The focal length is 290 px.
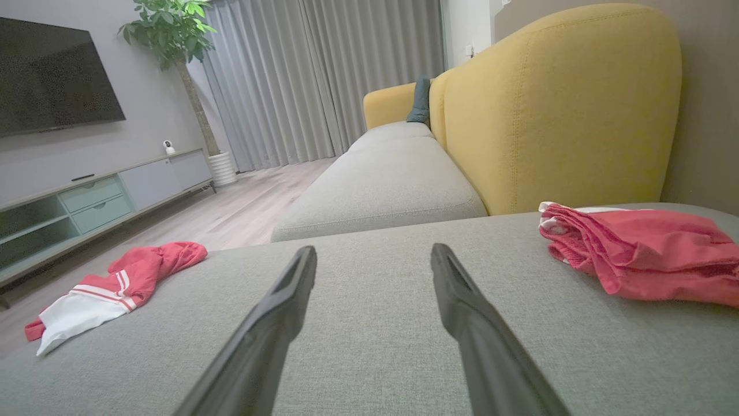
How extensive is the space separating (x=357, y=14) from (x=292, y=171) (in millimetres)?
1970

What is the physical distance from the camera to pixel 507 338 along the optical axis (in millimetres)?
67

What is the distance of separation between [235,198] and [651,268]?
2949mm

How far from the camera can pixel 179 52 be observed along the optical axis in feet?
9.459

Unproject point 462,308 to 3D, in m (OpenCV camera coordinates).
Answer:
(0.026, 0.021, 0.079)

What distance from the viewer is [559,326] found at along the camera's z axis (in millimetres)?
239

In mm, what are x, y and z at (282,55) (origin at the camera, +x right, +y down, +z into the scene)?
(-1084, -2188, 3491)

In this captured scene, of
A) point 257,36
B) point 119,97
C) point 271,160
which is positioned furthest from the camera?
point 271,160

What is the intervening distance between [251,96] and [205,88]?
0.571 metres

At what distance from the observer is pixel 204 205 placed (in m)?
2.701

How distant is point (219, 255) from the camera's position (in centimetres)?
56.0

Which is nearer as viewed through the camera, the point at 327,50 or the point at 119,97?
the point at 119,97

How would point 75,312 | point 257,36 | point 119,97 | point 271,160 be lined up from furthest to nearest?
point 271,160 → point 257,36 → point 119,97 → point 75,312

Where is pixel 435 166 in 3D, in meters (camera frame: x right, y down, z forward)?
(0.210, -0.208, 0.915)

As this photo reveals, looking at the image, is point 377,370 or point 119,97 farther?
point 119,97

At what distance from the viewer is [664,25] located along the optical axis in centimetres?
42.9

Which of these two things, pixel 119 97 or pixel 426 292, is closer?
pixel 426 292

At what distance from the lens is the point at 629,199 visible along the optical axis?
1.766ft

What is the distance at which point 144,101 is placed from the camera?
2738 mm

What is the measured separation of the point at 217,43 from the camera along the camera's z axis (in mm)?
3506

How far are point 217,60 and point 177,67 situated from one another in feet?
2.424

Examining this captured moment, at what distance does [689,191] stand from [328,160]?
3.559 metres

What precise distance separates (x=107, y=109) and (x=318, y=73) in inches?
87.17
